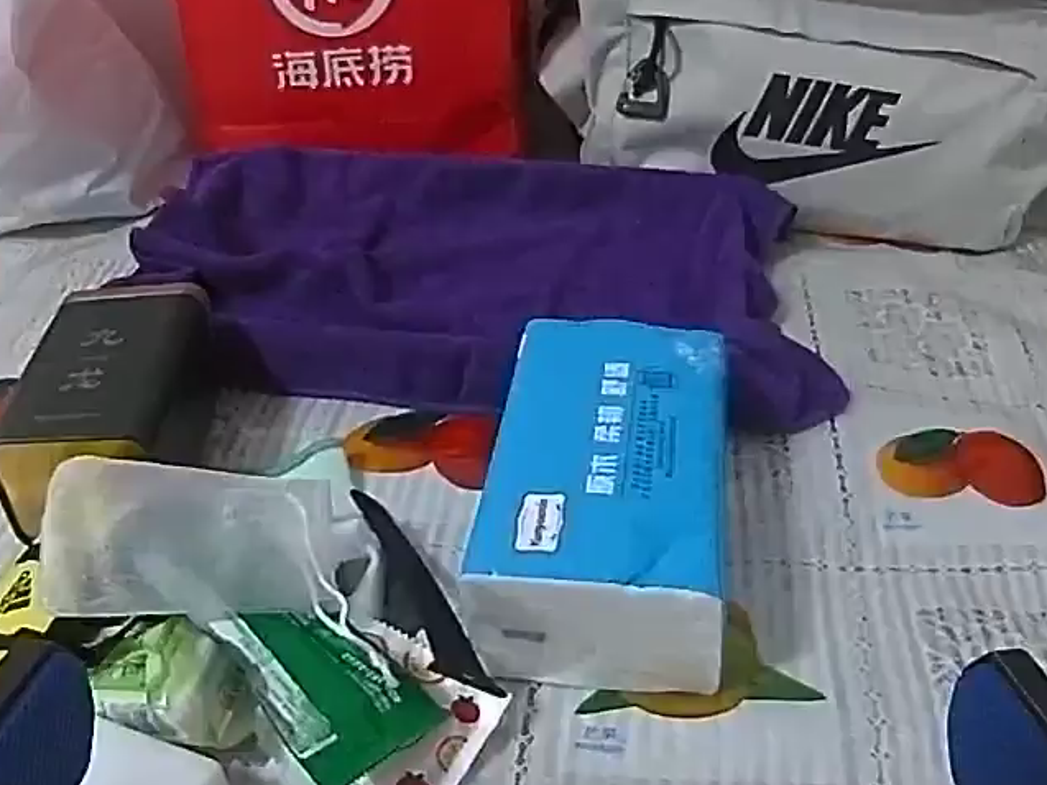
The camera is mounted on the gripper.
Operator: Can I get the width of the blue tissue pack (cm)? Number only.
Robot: 8.6
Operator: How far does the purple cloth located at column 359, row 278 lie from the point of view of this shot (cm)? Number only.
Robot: 55.1
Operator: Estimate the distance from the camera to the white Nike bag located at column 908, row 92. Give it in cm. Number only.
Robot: 57.8
